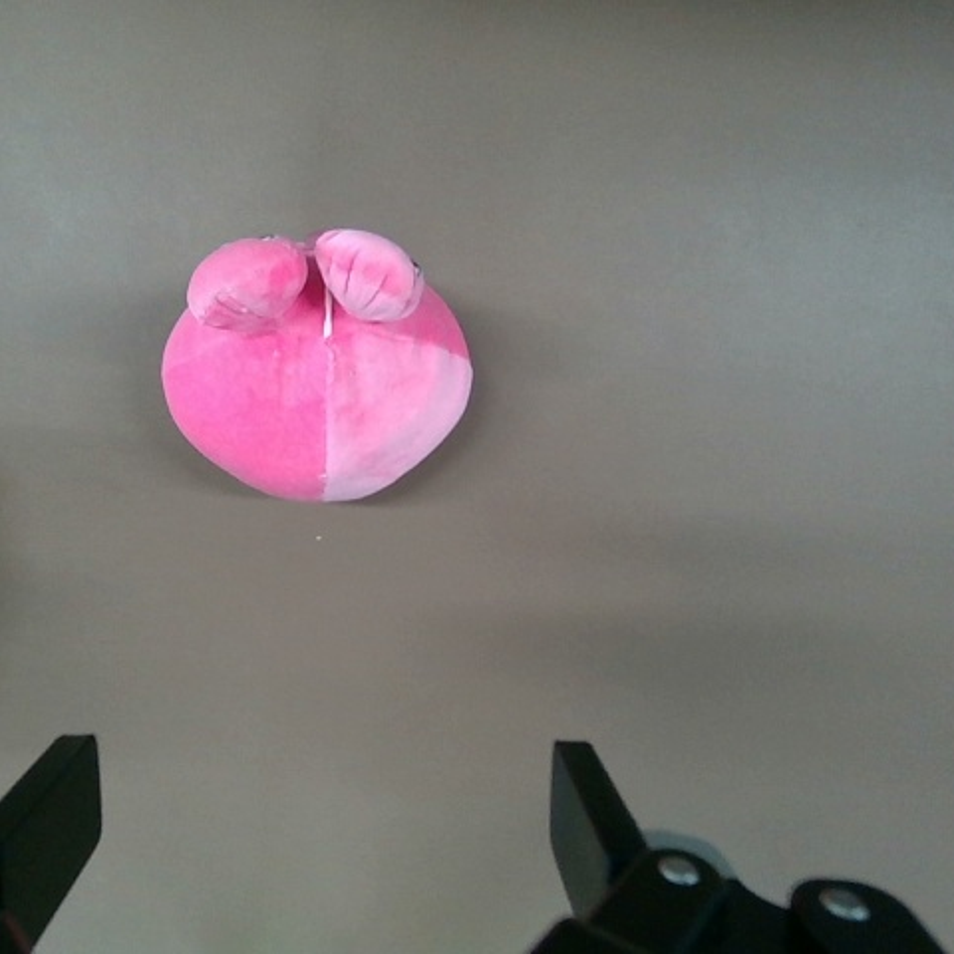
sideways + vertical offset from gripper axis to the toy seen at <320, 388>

left 0.021 meters, then up 0.079 meters

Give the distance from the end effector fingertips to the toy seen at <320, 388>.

0.269 meters

